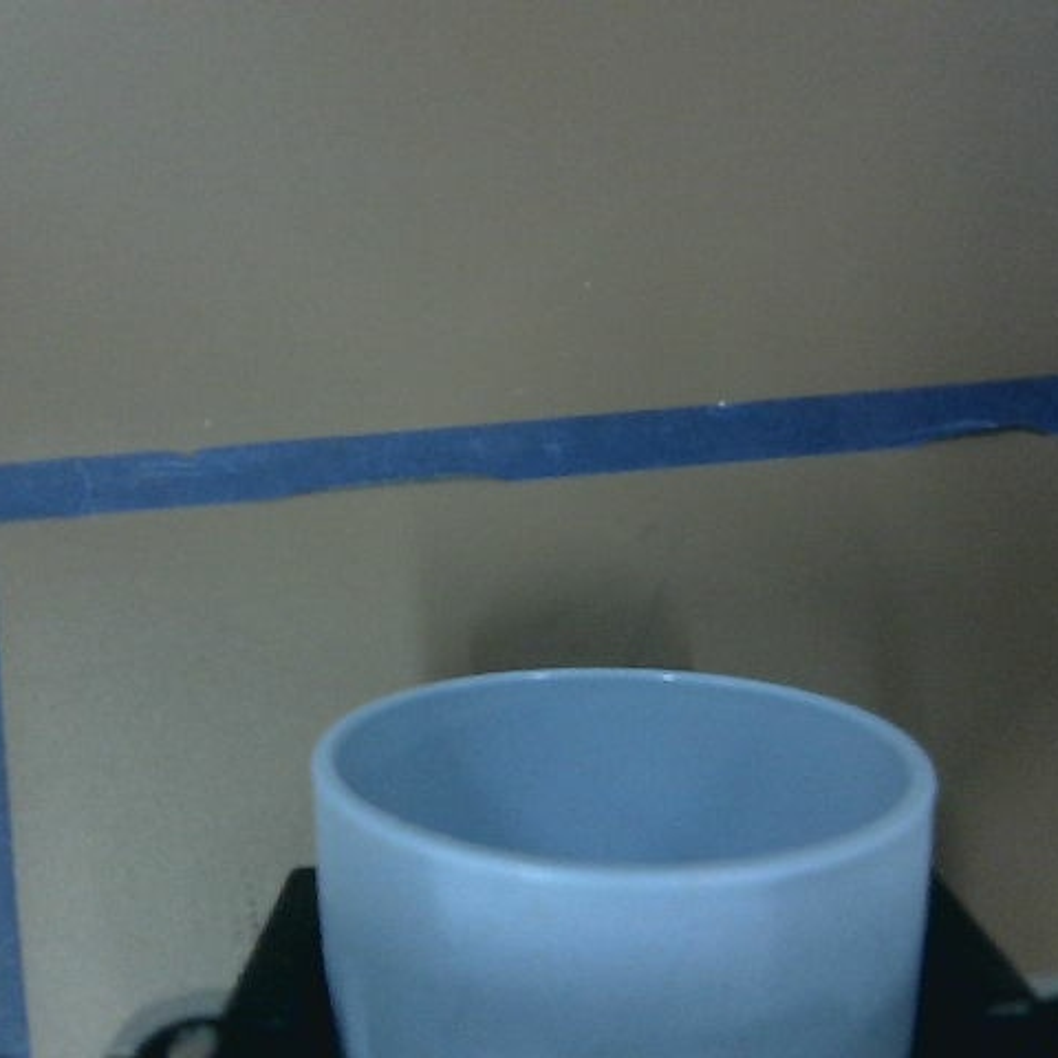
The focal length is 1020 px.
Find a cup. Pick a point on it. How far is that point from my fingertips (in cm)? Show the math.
Where the fingertips would meet: pixel (603, 901), depth ≈ 16.0 cm
Cup: pixel (646, 792), depth ≈ 16.5 cm
Ahead = object depth - fingertip depth = 16.5 - 16.0 = 0.5 cm
Right of the fingertips ≈ 0.7 cm
Down from the fingertips ≈ -1.6 cm
Straight-line distance = √(ahead² + right² + down²) = √(0.5² + 0.7² + (-1.6)²) = 1.8 cm
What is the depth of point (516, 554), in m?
0.176
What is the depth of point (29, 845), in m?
0.176
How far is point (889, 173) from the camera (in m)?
0.175
